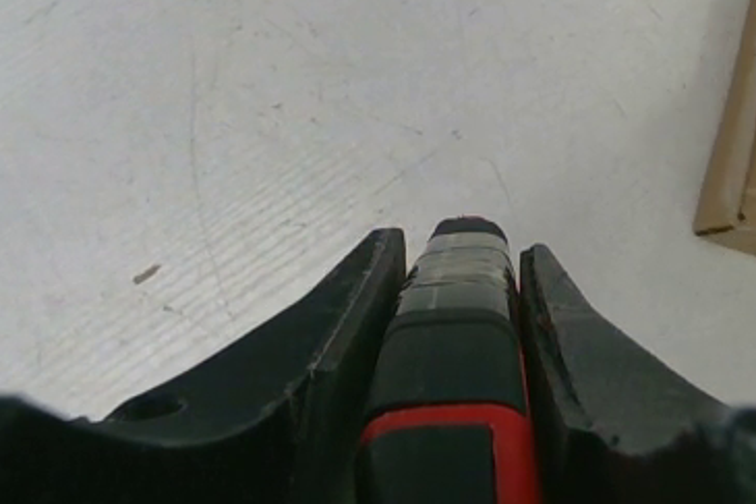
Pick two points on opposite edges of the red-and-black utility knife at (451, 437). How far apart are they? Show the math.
True size ~ 1.8 cm
Edge pixels: (358, 446), (533, 431)
Apparent size = sqrt((533 - 358)**2 + (446 - 431)**2) = 176 px
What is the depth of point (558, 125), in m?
0.385
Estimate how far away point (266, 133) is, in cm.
36.1
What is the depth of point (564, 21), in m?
0.393
